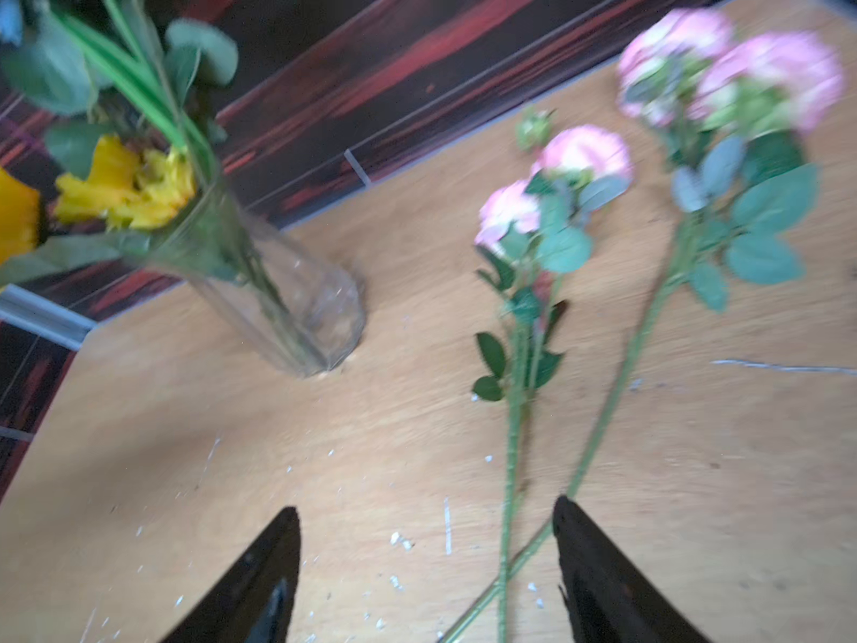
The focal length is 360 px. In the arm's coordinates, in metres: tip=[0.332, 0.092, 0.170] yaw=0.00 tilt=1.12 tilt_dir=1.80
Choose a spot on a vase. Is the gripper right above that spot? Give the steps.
Vase: pixel (279, 293)
Going straight down, the gripper lands at: (539, 560)
Error right in the image ≈ -0.170 m
Error up in the image ≈ 0.181 m
Image right, in the arm's axes = (cos(yaw), sin(yaw)) = (cos(0.00), sin(0.00)) = (1.000, 0.000)
Image up, in the arm's axes = (-sin(yaw), cos(yaw)) = (0.000, 1.000)
Move = error right × image right + error up × image up = -0.170 × (1.000, 0.000) + 0.181 × (0.000, 1.000) = (-0.170, 0.181) m
Goal = tip + move = (0.332, 0.092) + (-0.170, 0.181) = (0.162, 0.273) m
Length of the move = √((-0.170)² + 0.181²) = 0.248 m
Lined up (within 0.02 m)? 0.248 ≥ 0.02, so no
